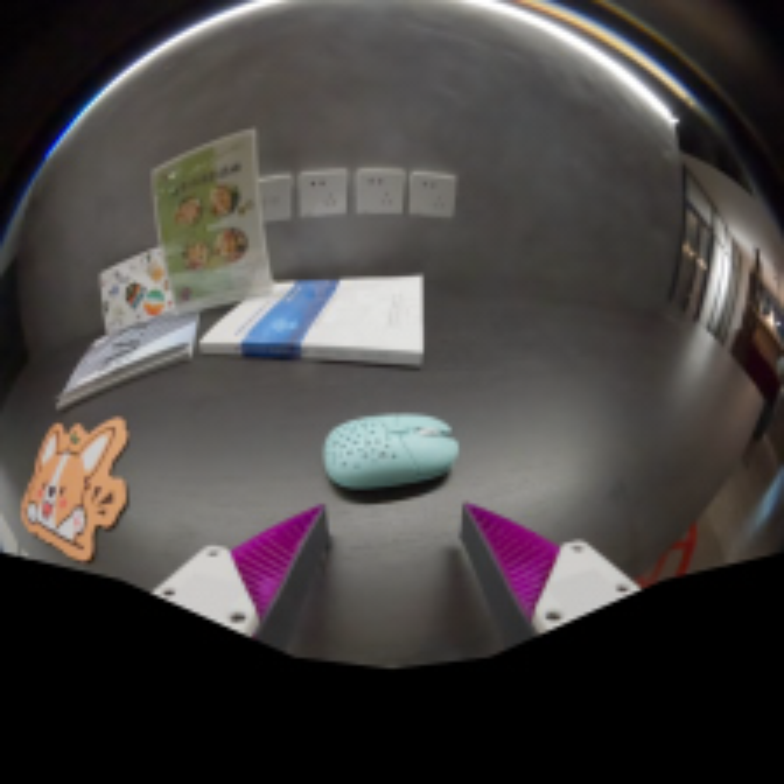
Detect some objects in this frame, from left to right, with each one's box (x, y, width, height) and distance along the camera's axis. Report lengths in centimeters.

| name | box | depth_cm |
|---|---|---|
| white and blue book | [200, 276, 224, 92] | 39.4 |
| white wall socket | [259, 175, 35, 49] | 44.0 |
| white wall socket | [298, 168, 48, 49] | 45.7 |
| light blue computer mouse | [322, 413, 136, 77] | 21.5 |
| white wall socket | [354, 168, 52, 46] | 47.3 |
| white wall socket | [410, 172, 48, 45] | 48.8 |

